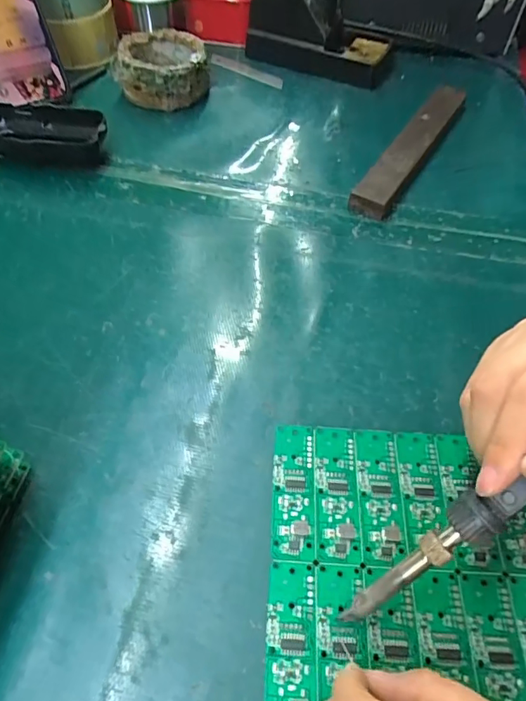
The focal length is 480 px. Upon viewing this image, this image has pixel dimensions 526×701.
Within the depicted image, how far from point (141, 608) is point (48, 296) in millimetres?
207

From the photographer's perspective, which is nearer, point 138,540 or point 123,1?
point 138,540

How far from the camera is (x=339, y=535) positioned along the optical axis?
0.744ft

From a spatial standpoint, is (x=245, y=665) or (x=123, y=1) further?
(x=123, y=1)

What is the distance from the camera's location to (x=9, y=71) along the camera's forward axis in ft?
1.37

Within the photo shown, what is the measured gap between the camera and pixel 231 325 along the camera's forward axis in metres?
0.32

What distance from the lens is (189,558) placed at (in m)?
0.23

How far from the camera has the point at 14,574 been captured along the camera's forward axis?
223 mm

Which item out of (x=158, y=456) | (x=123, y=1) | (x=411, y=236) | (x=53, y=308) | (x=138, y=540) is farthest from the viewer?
(x=123, y=1)

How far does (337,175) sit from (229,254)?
0.434 feet

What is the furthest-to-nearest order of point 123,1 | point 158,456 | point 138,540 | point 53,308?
1. point 123,1
2. point 53,308
3. point 158,456
4. point 138,540

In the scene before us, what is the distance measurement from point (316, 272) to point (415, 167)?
0.490 feet

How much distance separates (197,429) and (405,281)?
0.601 ft

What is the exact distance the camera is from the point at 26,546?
0.23 metres

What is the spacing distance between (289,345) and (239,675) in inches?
7.01

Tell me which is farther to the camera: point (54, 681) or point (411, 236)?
point (411, 236)

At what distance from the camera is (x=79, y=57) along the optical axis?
0.49 metres

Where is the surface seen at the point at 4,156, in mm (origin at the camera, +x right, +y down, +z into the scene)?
(-217, -163, 401)

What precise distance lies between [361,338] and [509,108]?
34.9 centimetres

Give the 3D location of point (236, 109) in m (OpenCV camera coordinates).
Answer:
(-0.027, -0.237, 0.470)

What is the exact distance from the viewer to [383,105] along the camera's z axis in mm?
492

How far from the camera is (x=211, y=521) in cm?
24.1

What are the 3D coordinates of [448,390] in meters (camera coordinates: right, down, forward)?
(0.112, 0.024, 0.289)
